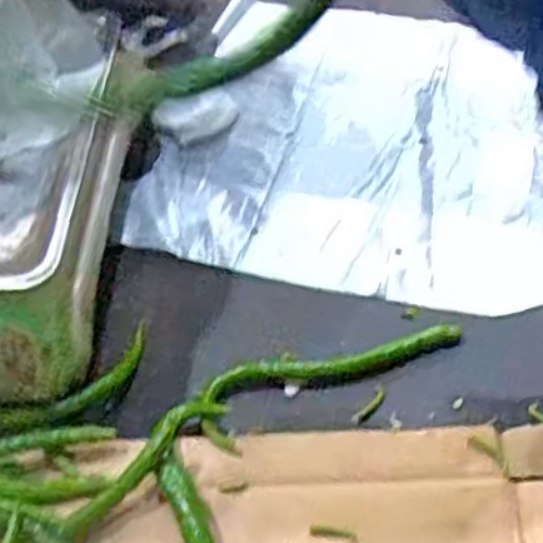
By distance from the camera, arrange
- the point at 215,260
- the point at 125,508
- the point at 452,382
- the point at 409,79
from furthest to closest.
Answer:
the point at 409,79 > the point at 215,260 > the point at 452,382 > the point at 125,508

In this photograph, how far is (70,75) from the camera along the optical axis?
51.8 centimetres

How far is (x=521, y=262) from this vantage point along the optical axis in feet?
1.791

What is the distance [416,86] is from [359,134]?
73 mm

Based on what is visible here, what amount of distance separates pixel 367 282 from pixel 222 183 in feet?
0.488

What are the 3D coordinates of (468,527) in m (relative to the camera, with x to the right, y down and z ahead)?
(0.110, 0.143, 0.433)

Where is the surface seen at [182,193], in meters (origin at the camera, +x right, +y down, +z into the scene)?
(-0.069, -0.060, 0.616)

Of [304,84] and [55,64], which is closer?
[55,64]

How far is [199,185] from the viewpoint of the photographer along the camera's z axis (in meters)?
0.623

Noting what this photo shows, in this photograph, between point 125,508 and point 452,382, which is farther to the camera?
point 452,382

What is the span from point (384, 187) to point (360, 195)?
20 millimetres

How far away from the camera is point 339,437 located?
0.474 m

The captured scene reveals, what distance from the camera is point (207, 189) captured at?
61.9 centimetres

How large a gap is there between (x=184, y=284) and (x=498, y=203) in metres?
0.238

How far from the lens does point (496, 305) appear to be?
52.9 centimetres

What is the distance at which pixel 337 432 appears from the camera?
0.477m

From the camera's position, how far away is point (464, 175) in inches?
23.69

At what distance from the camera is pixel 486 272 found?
543 millimetres

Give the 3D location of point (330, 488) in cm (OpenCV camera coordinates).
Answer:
(3.5, 12.6, 45.4)

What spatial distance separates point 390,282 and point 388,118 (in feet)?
0.530

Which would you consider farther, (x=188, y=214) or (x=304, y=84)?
(x=304, y=84)

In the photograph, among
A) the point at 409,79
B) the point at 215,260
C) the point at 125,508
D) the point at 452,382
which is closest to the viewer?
the point at 125,508

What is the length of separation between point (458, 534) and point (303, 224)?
248mm
